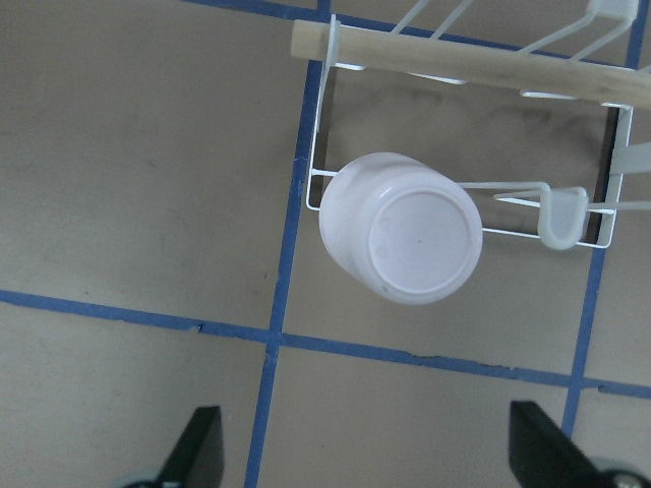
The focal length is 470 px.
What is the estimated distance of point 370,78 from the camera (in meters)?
0.34

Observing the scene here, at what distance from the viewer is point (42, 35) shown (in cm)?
33.8

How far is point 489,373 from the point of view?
0.36 metres

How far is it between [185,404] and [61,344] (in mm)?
103

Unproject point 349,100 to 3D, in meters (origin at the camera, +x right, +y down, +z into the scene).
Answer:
(0.016, -0.105, 0.346)

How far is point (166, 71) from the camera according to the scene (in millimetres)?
342

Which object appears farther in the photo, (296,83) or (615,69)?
(296,83)

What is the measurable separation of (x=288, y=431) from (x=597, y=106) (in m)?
0.34

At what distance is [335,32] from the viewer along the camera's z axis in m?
0.17

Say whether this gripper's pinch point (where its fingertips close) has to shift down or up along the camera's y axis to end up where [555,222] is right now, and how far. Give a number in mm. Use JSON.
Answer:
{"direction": "up", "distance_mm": 67}

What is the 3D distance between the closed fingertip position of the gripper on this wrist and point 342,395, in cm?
21.2

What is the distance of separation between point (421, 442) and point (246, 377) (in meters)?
0.14

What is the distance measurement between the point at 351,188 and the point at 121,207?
20.4cm

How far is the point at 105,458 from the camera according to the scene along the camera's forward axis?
1.186ft

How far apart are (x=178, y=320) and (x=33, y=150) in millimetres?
163

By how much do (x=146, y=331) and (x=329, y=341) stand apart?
137 millimetres

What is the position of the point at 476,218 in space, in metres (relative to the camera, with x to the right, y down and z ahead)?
(0.063, -0.011, 0.199)

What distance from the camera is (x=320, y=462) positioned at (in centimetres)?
36.7

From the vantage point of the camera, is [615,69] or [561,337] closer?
[615,69]

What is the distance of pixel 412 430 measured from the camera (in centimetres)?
36.7

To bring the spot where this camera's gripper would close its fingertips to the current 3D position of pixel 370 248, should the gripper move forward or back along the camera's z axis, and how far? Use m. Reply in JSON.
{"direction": "forward", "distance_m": 0.036}

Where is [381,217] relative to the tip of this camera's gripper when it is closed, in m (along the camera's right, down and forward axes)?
(0.011, -0.069, 0.035)

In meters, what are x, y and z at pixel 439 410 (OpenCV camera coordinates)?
(0.087, 0.129, 0.366)

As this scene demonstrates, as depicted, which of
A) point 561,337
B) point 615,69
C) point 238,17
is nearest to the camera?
point 615,69

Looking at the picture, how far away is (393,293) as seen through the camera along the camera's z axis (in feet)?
0.66

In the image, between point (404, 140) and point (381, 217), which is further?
point (404, 140)

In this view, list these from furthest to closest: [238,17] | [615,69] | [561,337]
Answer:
1. [561,337]
2. [238,17]
3. [615,69]
